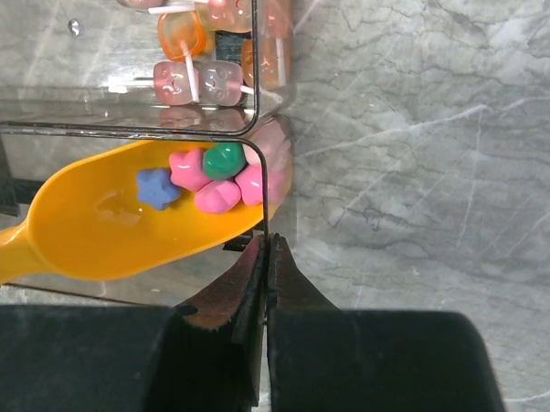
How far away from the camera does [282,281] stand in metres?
0.094

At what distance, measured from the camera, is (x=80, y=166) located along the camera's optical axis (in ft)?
0.534

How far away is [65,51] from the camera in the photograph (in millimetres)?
188

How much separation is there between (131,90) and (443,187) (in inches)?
6.47

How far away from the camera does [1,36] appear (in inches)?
7.63

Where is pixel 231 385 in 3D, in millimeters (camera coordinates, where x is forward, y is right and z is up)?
(62, -7, -31)

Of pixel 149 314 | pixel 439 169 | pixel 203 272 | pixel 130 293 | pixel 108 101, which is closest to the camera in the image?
pixel 149 314

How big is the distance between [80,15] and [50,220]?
0.338ft

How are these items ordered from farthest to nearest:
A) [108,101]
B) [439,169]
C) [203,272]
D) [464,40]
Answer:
[203,272]
[108,101]
[439,169]
[464,40]

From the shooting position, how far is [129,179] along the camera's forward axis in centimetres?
18.0

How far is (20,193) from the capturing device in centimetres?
23.0

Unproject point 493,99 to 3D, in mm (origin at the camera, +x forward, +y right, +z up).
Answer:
(149, 93, 45)

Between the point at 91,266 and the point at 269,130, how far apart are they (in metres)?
0.104

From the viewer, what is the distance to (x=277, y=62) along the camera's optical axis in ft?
0.507

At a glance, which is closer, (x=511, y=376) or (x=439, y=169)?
(x=439, y=169)

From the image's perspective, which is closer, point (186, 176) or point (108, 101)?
point (186, 176)

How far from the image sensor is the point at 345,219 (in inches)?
7.34

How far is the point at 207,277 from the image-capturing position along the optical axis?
0.224 m

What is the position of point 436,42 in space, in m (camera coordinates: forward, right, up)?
(0.146, 0.067, 0.068)

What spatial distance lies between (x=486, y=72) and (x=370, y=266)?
0.349 feet

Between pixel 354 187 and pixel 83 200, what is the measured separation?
0.428 feet

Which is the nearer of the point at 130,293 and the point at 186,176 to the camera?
the point at 186,176

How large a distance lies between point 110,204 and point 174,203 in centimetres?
3.1
